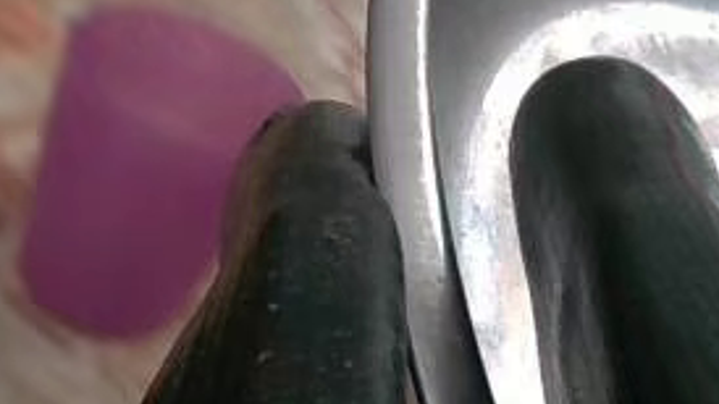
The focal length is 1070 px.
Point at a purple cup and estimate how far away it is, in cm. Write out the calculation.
Location: (129, 263)
Edge pixels: (61, 315), (206, 24)
Apparent span = √((206 - 61)² + (315 - 24)²) = 325 px
Physical span ≈ 9.8 cm
Depth = focal length × physical span / apparent span = 1070 × 9.8 / 325 = 32.3 cm
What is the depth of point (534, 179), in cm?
9.3
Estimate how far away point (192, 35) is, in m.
0.332
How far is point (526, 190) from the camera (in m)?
0.096
